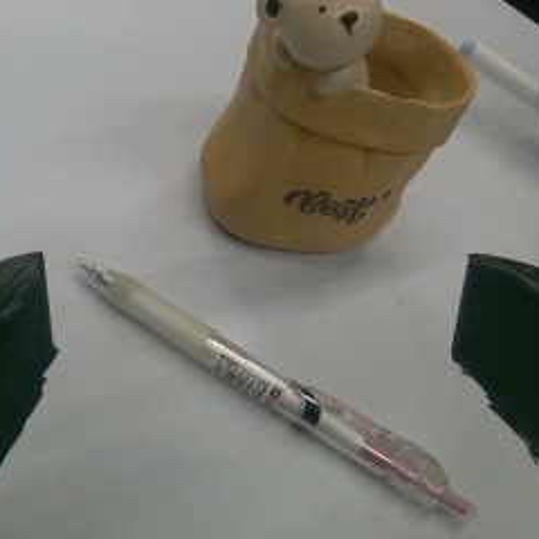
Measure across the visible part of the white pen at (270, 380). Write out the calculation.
True span ≈ 15.1 cm
Opposite edges: (80, 260), (475, 510)
Span in the image = √((475 - 80)² + (510 - 260)²) = 467 px
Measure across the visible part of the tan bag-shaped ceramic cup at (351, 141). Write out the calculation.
True span ≈ 7.1 cm
Opposite edges: (236, 89), (416, 171)
Span in the image = √((416 - 236)² + (171 - 89)²) = 198 px
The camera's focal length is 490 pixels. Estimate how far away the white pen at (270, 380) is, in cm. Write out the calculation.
Distance = focal length × true span / span in the image = 490 × 15.1 / 467 = 15.8 cm
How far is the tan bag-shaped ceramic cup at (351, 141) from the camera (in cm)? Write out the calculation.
Distance = focal length × true span / span in the image = 490 × 7.1 / 198 = 17.6 cm
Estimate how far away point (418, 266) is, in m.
0.218
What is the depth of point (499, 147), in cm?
30.2
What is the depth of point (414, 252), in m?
0.223
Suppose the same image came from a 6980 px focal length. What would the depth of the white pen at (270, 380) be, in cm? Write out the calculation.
Distance = focal length × true span / span in the image = 6980 × 15.1 / 467 = 225.7 cm
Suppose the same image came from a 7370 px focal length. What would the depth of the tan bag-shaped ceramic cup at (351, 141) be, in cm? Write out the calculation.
Distance = focal length × true span / span in the image = 7370 × 7.1 / 198 = 264.3 cm
